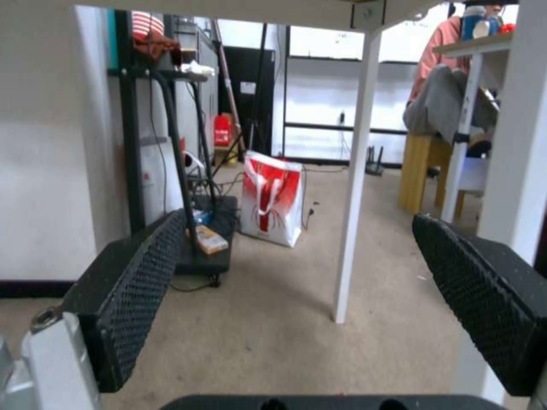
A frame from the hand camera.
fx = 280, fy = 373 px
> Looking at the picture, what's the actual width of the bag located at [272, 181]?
about 30 centimeters
